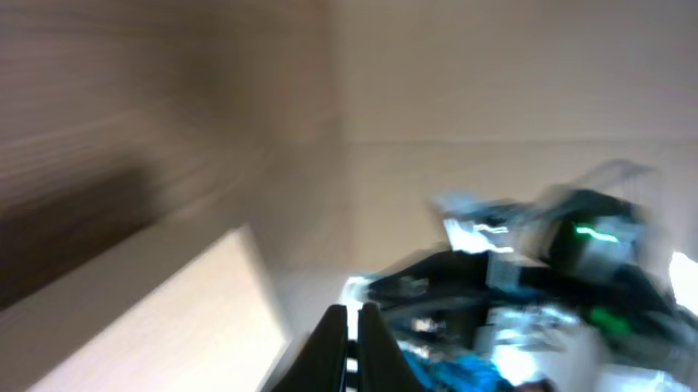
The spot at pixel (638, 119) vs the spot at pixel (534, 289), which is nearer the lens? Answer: The spot at pixel (534, 289)
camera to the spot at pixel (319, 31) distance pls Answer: 0.716 meters
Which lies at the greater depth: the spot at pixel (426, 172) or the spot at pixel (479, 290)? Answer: The spot at pixel (426, 172)
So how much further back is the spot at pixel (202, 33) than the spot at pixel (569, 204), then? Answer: 0.125 meters
